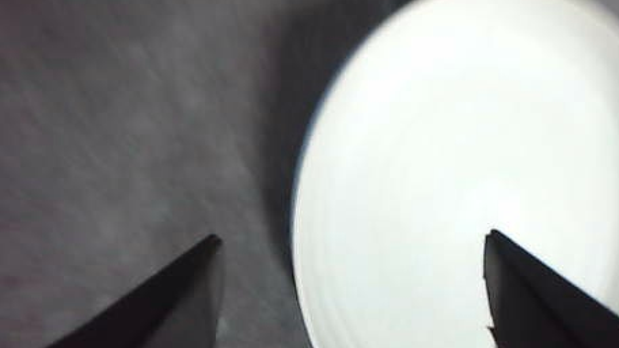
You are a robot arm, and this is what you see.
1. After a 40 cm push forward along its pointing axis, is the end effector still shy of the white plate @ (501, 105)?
No
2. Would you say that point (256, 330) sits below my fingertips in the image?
Yes
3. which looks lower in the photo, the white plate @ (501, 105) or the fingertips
The fingertips
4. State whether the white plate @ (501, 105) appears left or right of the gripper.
Right
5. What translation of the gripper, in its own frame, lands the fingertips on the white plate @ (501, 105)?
6.8 cm right, 3.2 cm down and 16.8 cm forward
